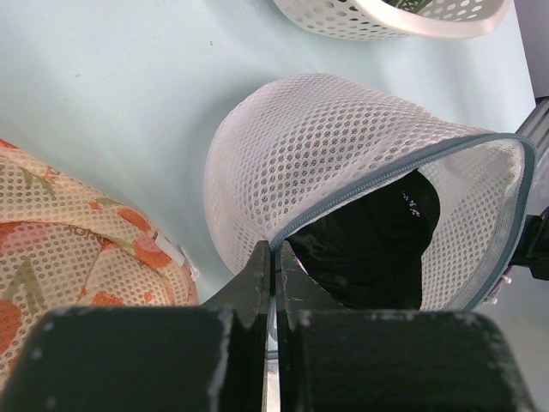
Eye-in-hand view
* **farther one between the point at (57, 261) and the point at (400, 215):** the point at (400, 215)
* **farther one between the point at (232, 237) and the point at (279, 42):** the point at (279, 42)
* **point-to-point distance the point at (279, 42)–the point at (474, 248):** 20.5cm
* **the point at (400, 215) to the point at (232, 237) straight line:** 11.7cm
